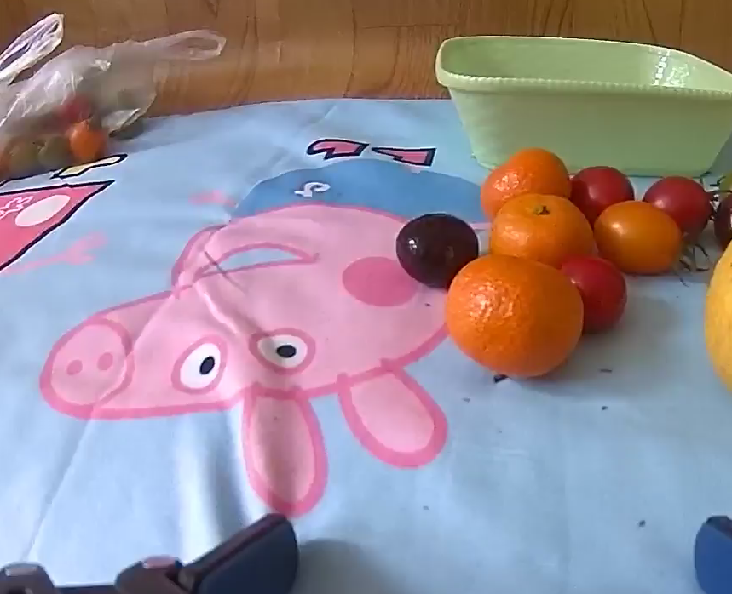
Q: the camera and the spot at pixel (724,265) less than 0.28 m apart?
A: yes
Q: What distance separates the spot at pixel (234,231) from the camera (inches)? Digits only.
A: 11.5
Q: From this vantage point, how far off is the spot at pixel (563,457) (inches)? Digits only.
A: 6.2
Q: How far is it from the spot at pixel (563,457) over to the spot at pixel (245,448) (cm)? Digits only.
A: 8.8
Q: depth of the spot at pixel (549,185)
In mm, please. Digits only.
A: 241
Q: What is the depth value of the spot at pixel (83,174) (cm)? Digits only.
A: 41.2
